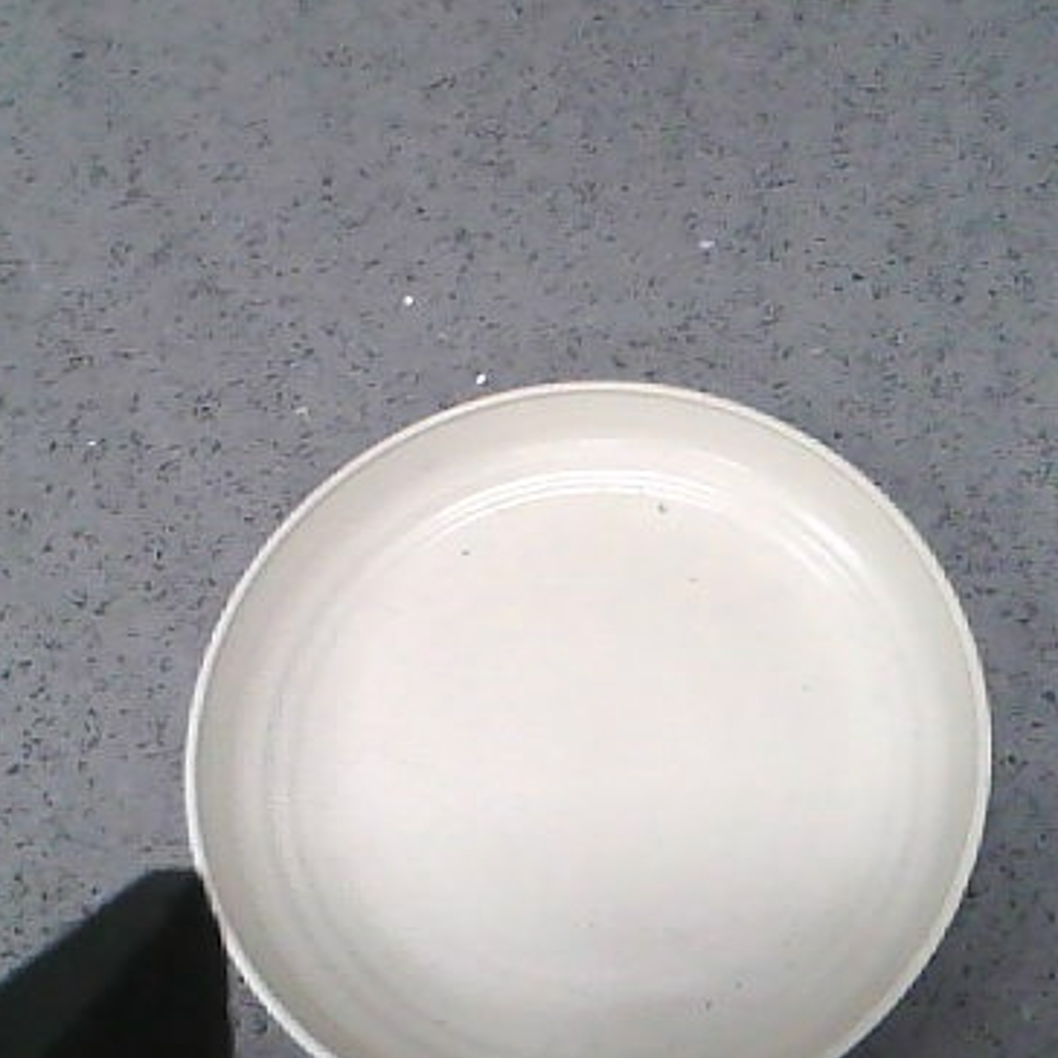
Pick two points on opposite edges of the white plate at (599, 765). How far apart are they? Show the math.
Actual span ≈ 19.2 cm
Edge pixels: (187, 765), (986, 765)
Span in pixels = 986 − 187 = 799 px
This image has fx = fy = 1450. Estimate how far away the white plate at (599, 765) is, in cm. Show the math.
Distance from the camera = focal length × actual span / span in pixels = 1450 × 19.2 / 799 = 34.8 cm
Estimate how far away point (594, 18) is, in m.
0.496
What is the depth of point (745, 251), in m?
0.451
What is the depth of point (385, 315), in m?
0.441
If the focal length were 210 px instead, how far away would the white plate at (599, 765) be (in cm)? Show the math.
Distance from the camera = focal length × actual span / span in pixels = 210 × 19.2 / 799 = 5.0 cm
